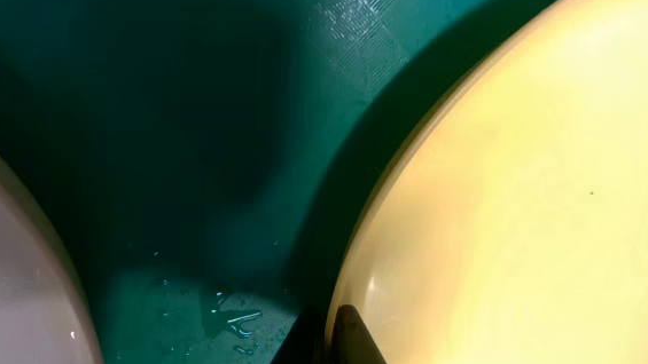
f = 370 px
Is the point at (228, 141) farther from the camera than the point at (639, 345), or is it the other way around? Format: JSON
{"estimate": "point at (639, 345)"}
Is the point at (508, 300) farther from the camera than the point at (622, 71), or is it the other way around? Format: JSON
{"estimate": "point at (508, 300)"}
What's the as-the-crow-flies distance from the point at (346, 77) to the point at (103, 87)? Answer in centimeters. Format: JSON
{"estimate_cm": 4.9}
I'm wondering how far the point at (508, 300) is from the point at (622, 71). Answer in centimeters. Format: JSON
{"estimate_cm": 6.9}
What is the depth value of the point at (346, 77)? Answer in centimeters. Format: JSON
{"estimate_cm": 8.0}
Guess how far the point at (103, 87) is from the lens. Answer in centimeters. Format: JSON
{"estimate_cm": 7.3}
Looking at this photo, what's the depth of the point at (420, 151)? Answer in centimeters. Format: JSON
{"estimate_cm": 8.8}
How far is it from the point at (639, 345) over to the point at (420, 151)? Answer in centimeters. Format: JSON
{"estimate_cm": 11.8}
